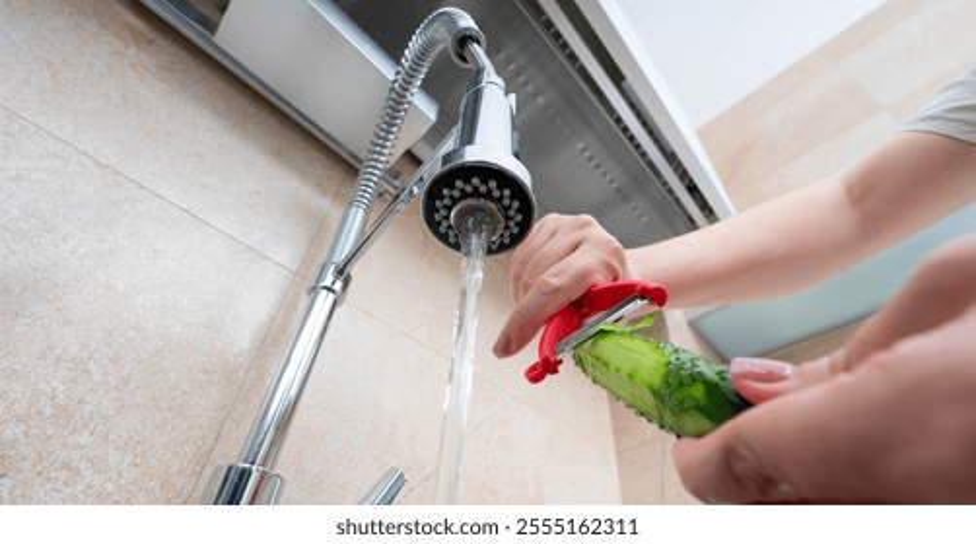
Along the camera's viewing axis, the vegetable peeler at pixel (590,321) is 28.2 cm out.
